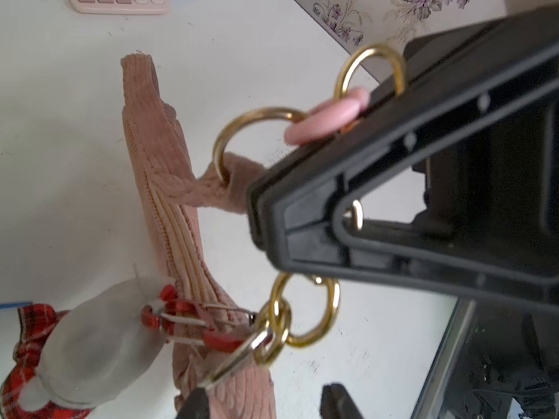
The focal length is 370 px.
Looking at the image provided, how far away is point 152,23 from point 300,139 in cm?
47.3

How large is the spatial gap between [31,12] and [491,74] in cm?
50.2

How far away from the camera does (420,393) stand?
0.413m

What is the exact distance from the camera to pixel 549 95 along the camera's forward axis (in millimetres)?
70

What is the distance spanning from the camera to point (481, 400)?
0.416 metres

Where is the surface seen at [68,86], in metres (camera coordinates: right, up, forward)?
(-0.228, 0.125, 0.386)

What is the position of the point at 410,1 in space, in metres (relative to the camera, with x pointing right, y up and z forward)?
(0.216, 0.323, 0.600)

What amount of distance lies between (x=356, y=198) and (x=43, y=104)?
0.406m

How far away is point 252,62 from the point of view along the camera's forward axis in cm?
50.9

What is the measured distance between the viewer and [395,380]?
1.319 feet

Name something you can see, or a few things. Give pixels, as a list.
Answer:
- bag (166, 188)
- decoration (98, 352)

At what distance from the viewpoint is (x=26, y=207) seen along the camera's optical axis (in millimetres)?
324

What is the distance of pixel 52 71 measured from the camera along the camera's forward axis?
1.264 ft

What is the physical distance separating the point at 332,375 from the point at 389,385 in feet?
0.221

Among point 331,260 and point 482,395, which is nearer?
point 331,260

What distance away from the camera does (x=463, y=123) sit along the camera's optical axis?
7.0 cm

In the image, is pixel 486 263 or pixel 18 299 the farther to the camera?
pixel 18 299

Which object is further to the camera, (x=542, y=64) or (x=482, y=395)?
(x=482, y=395)
